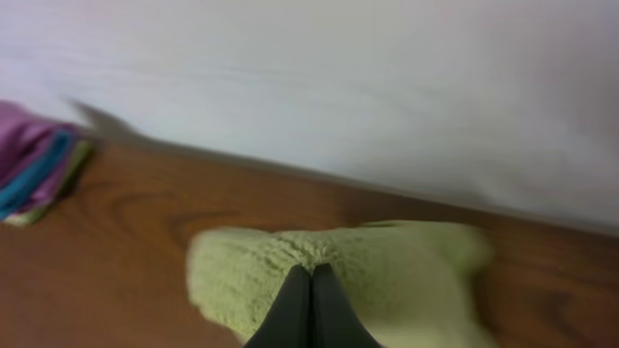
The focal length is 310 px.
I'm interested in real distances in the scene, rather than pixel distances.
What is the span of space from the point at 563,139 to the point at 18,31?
1.940 feet

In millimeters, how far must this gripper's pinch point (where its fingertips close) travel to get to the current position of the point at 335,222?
284

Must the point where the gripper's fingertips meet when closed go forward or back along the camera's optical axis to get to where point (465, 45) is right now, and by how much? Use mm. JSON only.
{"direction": "forward", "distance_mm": 105}

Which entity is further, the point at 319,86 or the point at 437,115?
the point at 319,86

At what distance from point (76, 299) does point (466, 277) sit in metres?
0.480

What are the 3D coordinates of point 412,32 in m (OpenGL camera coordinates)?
(0.070, 0.093, -0.206)

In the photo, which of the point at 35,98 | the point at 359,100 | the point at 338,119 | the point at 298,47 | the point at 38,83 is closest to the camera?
the point at 298,47

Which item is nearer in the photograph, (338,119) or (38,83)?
(338,119)

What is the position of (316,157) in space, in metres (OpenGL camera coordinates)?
(0.012, 0.019, -0.378)

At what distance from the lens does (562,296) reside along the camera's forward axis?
0.287m

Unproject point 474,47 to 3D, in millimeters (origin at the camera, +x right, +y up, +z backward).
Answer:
(107, 80, -199)

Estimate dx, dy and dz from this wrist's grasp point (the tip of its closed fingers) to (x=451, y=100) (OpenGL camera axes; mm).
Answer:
(111, 90, -145)

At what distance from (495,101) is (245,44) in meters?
0.203

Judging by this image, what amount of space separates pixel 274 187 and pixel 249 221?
5.6 cm

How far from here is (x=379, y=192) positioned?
380mm

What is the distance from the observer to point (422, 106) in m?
0.255

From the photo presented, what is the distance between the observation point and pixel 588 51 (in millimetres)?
177

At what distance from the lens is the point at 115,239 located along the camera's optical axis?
44.4 cm

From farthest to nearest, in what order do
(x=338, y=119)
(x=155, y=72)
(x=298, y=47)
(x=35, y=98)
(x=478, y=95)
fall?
(x=35, y=98) > (x=155, y=72) > (x=338, y=119) > (x=298, y=47) > (x=478, y=95)

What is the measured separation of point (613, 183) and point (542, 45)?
0.502 feet

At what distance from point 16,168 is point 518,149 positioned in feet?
2.009

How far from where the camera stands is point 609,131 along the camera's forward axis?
8.44 inches

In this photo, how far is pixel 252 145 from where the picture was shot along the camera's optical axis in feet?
1.332

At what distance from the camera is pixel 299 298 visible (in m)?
0.073

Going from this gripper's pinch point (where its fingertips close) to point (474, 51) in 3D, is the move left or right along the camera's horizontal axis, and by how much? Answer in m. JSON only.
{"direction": "right", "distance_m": 0.109}

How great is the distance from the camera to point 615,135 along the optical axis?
0.705 ft
